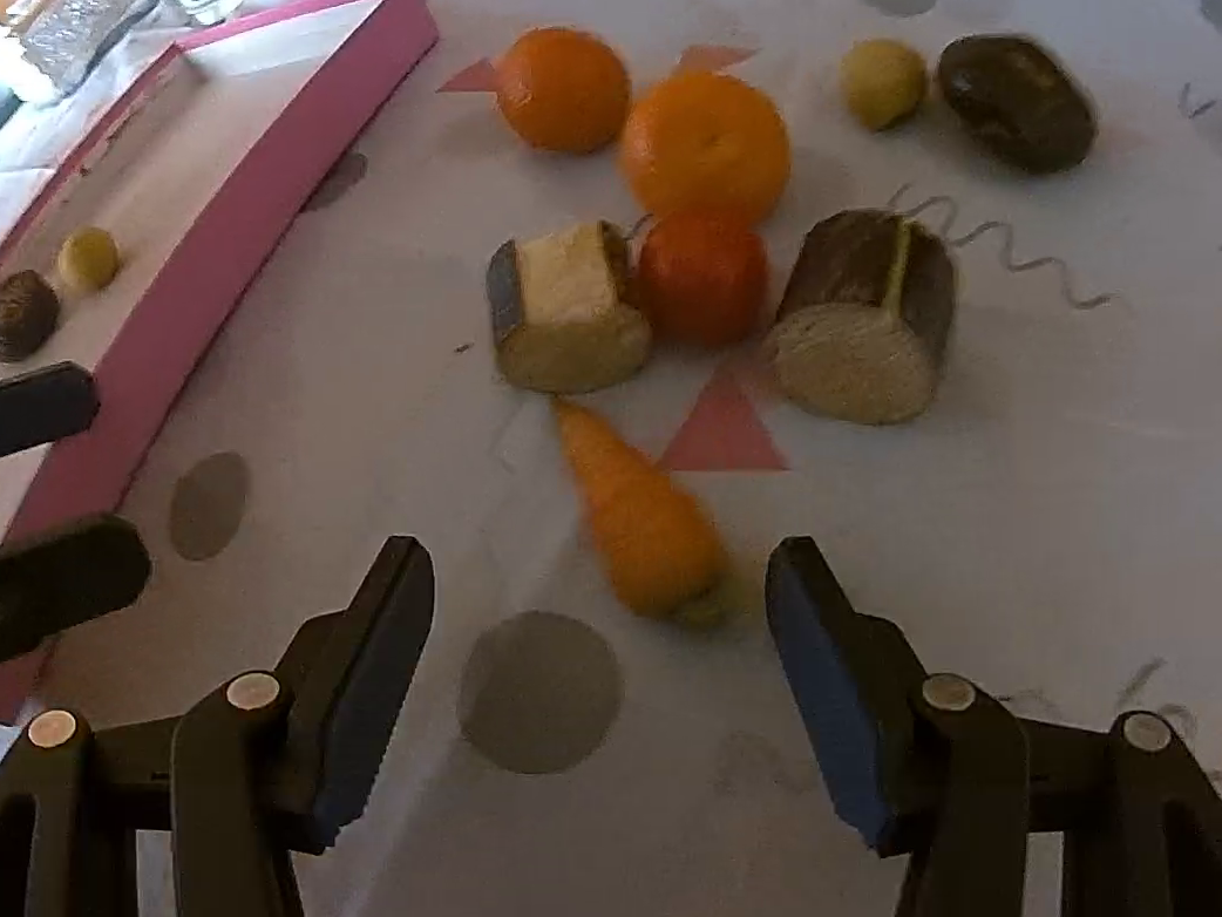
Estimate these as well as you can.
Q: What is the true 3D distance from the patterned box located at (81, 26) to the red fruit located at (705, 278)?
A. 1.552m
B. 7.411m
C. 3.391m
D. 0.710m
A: D
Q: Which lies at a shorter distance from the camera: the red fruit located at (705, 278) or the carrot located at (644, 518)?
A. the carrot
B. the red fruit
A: A
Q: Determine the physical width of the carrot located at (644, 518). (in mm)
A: 18mm
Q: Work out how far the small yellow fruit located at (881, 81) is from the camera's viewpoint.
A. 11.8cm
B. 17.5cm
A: B
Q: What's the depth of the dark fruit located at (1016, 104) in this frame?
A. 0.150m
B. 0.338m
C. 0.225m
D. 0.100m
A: A
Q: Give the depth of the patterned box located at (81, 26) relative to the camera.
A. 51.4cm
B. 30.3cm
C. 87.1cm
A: A
